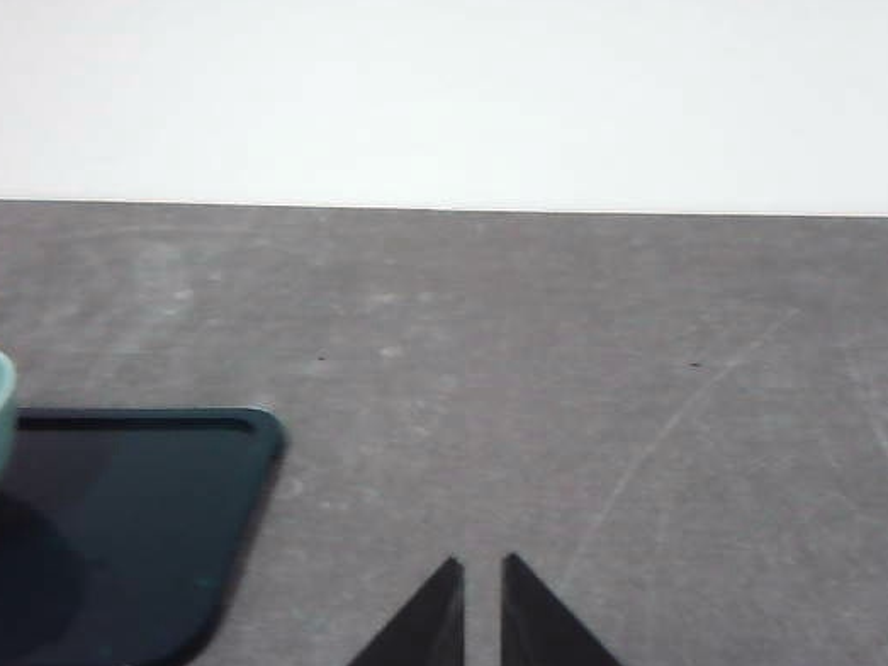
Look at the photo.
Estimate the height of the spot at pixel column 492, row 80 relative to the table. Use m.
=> About 0.112 m.
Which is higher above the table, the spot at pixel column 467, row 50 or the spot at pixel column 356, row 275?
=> The spot at pixel column 467, row 50.
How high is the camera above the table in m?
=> About 0.223 m.
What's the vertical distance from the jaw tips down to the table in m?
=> About 0.133 m.
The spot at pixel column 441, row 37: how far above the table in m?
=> About 0.143 m.
